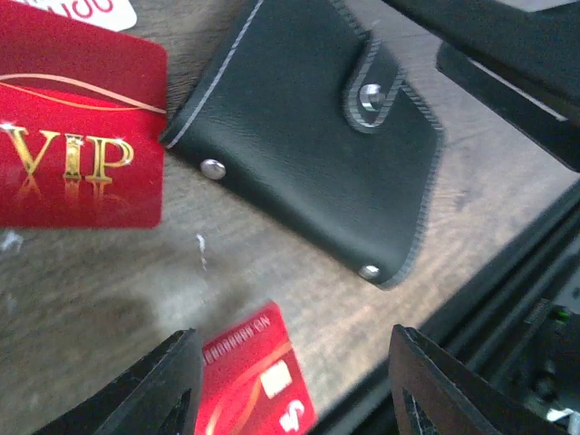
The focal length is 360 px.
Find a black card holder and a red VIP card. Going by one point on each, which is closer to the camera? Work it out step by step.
Black card holder: at (303, 117), depth ≈ 11.4 cm
Red VIP card: at (83, 85), depth ≈ 9.2 cm
Depths: 9.2 < 11.4
Closer to the camera: red VIP card
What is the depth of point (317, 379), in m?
0.140
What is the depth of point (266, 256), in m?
0.126
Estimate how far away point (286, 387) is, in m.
0.131
